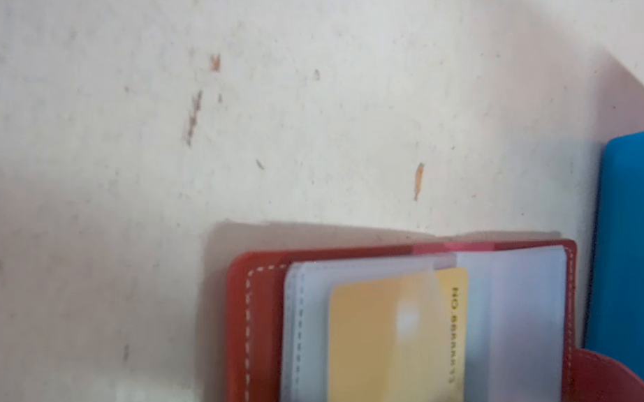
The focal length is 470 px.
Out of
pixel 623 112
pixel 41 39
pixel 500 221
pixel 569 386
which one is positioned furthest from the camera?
pixel 623 112

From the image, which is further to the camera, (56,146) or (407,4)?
(407,4)

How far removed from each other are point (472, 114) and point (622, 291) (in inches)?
4.43

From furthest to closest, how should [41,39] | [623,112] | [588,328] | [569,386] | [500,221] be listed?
1. [623,112]
2. [588,328]
3. [569,386]
4. [500,221]
5. [41,39]

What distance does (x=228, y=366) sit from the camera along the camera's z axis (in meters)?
0.090

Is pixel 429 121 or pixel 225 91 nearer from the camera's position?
pixel 225 91

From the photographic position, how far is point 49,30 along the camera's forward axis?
0.240 feet

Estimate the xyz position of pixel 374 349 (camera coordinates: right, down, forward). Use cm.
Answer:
(1.2, 3.3, 10.9)

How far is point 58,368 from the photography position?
0.073 m

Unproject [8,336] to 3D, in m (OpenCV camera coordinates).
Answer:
(-0.049, 0.020, 0.069)

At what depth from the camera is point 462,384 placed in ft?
0.436

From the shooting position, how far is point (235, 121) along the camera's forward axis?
9.4 cm

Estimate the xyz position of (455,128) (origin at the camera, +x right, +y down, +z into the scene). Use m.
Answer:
(0.039, -0.019, 0.142)

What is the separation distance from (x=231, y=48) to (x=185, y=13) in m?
0.010

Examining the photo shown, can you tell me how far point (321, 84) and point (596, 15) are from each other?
161 millimetres

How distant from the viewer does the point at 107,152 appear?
0.078 m

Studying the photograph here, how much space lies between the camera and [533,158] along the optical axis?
0.177m

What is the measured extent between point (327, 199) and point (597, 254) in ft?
0.522

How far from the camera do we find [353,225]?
0.116 m

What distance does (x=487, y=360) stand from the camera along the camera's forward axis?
145 millimetres

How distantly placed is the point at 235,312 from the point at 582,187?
17.5 cm

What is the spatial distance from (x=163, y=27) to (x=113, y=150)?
23 mm
